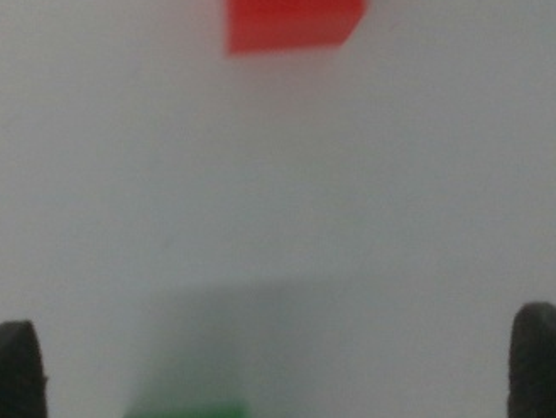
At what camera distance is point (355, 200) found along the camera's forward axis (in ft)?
1.058

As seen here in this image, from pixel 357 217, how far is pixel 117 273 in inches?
4.02

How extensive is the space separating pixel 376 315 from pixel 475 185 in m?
0.070

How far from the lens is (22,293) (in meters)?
0.310

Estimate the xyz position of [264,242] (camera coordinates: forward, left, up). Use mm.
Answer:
(319, 6, -14)

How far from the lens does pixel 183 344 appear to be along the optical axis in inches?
12.34

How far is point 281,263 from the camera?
1.046ft

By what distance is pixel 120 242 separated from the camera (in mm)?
314

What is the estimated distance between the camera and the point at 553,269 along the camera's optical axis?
32.6 centimetres

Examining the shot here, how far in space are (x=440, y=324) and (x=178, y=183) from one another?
0.406 ft

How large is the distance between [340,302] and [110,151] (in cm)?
11.4

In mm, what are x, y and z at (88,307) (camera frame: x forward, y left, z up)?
(311, 77, -40)

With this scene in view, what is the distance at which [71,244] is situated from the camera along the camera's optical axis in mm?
313

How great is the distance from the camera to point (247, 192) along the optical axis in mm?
319

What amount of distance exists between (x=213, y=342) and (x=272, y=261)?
41mm

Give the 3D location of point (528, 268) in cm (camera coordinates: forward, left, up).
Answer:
(32.5, -10.5, -2.5)

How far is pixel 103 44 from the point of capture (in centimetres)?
31.9

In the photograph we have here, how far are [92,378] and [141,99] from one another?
11.5 centimetres
